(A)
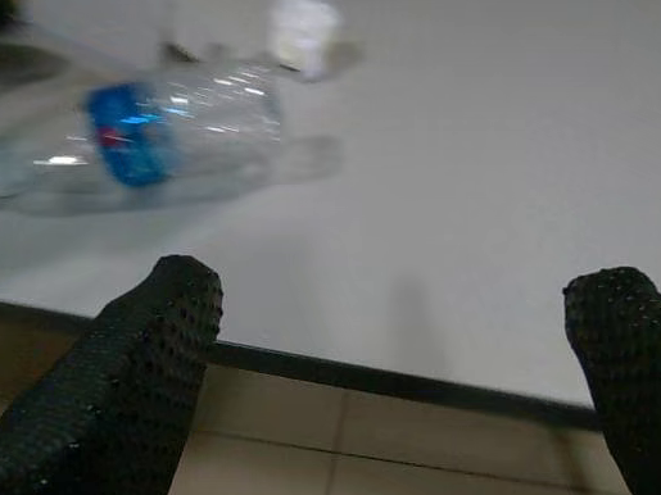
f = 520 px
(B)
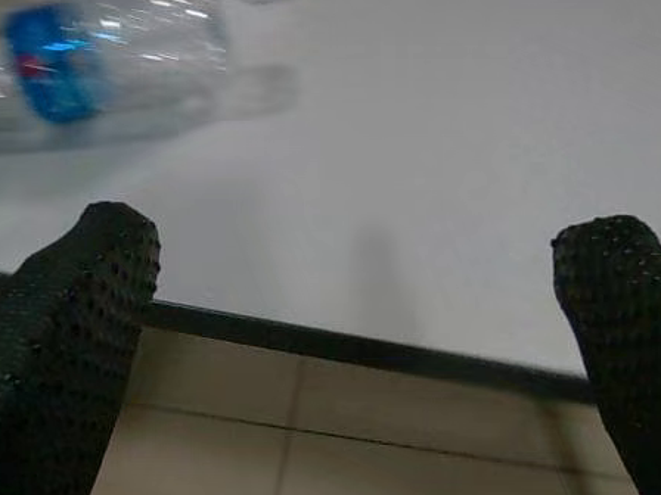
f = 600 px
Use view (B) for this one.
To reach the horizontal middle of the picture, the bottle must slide right.
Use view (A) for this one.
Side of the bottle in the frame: left.
